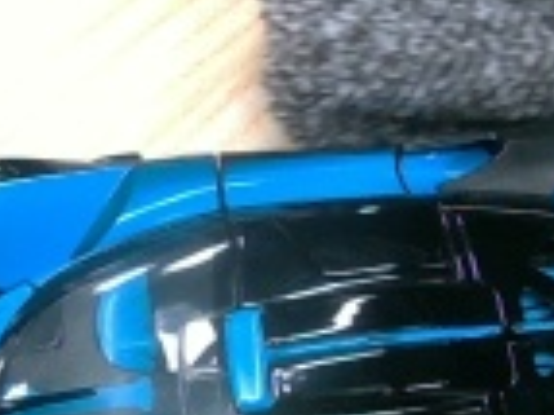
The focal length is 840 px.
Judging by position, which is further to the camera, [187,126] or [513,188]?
[187,126]

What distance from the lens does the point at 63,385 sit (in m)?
0.099

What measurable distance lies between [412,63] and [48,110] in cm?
6.1

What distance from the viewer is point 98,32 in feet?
0.503

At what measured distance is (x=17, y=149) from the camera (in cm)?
14.1

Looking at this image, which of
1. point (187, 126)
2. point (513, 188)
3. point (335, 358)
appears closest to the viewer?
point (335, 358)

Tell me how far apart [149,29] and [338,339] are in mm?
83

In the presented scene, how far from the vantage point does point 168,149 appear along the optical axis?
14.3 cm

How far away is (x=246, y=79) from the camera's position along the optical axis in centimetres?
15.1

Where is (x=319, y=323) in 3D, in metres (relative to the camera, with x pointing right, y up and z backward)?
(0.005, -0.013, -0.093)

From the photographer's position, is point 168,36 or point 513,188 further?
point 168,36

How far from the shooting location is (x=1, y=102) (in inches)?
5.71

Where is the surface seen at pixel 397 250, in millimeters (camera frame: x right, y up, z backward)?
(14, -5, -101)

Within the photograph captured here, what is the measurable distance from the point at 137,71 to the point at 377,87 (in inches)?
1.72

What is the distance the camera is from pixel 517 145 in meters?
0.117

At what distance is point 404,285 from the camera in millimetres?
97

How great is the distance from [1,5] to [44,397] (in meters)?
0.084

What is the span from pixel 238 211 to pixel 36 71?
2.30 inches

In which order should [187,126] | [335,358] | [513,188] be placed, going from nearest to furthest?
[335,358], [513,188], [187,126]

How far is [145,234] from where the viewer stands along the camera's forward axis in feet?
0.356

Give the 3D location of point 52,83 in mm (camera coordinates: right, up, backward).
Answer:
(-39, 21, -148)

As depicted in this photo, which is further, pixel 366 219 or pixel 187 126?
pixel 187 126

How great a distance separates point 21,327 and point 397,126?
2.62 inches
